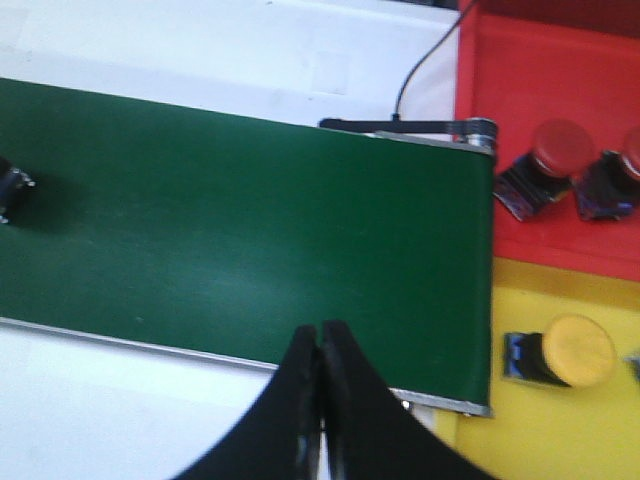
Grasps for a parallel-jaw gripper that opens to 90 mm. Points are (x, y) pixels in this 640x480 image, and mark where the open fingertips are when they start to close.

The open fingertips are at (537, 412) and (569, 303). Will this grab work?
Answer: Yes

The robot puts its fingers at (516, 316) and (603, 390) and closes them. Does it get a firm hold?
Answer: Yes

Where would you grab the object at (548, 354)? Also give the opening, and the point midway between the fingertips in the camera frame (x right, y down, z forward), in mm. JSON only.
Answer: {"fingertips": [[535, 305], [576, 407]], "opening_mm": 60, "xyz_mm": [137, 74, 291]}

